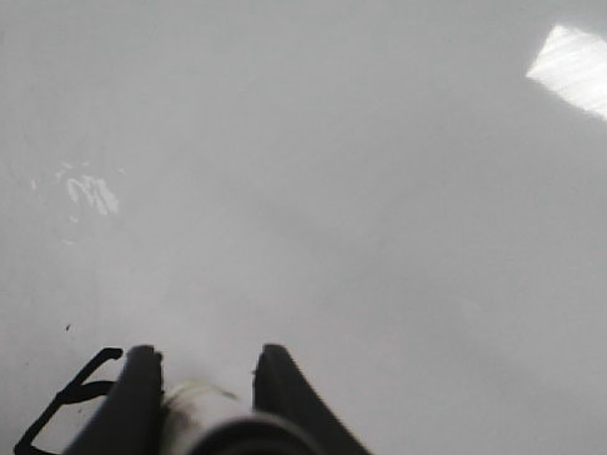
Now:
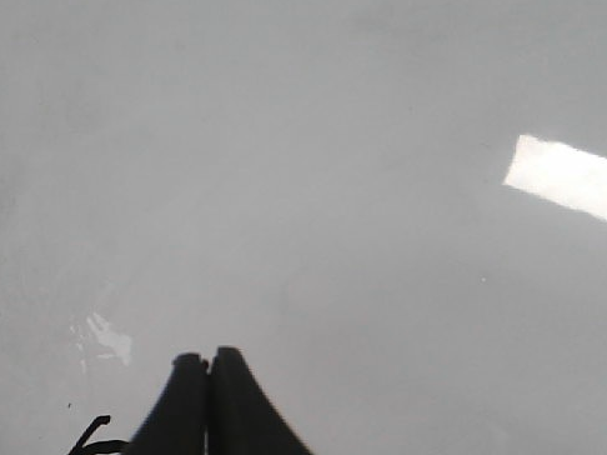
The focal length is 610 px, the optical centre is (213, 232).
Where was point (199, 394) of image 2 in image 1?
on the gripper
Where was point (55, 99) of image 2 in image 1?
out of view
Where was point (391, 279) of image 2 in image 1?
[563, 219]
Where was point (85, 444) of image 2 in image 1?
[86, 381]
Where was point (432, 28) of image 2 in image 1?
out of view
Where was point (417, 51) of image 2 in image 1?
out of view
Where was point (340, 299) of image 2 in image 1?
[476, 238]
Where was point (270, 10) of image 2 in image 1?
out of view
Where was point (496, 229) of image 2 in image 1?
out of view
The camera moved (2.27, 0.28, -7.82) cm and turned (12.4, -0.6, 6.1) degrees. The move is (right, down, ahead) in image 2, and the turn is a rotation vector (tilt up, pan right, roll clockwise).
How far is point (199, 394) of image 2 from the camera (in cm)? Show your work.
Same point in image 1: it moves with the camera, so can't triangulate
Depth by eye ~ 9.5 cm
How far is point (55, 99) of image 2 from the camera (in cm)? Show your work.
Same point in image 1: out of view, so can't triangulate
Depth by eye ~ 31.7 cm
